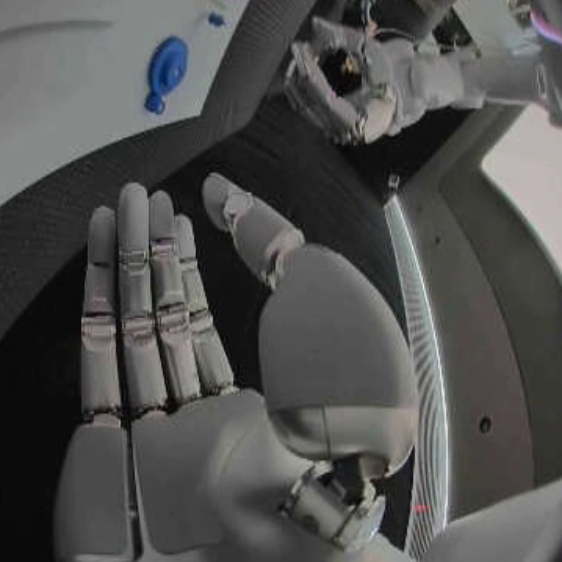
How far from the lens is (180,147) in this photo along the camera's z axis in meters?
0.358

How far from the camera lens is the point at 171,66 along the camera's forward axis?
0.538 feet

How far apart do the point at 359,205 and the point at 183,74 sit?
90.29 inches

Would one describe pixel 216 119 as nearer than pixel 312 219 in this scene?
Yes

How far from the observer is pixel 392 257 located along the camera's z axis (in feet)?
7.616

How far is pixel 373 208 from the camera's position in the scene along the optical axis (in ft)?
8.421

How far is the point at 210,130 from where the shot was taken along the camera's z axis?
442 millimetres

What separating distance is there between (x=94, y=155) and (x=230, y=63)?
301 mm

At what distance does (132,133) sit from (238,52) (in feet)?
0.869

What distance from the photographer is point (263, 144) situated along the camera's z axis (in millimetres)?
1432

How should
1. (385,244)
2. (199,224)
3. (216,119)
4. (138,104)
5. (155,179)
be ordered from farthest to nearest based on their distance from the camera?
(385,244)
(199,224)
(216,119)
(155,179)
(138,104)

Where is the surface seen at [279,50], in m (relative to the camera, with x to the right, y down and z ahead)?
(0.024, -0.556, 0.492)

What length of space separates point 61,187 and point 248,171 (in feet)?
3.768

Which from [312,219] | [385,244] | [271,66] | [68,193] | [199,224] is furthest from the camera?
[385,244]

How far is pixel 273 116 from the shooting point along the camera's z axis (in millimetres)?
1779

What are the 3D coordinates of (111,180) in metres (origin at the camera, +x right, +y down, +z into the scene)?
(-0.227, -0.111, 0.210)

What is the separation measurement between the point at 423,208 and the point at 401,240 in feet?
1.400

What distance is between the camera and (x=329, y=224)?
1557mm

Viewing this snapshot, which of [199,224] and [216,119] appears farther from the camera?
[199,224]

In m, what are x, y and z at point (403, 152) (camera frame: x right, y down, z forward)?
(1.699, -1.328, 2.421)

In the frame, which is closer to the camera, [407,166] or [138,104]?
[138,104]

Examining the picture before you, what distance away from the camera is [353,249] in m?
1.657

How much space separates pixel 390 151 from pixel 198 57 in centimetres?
297.4
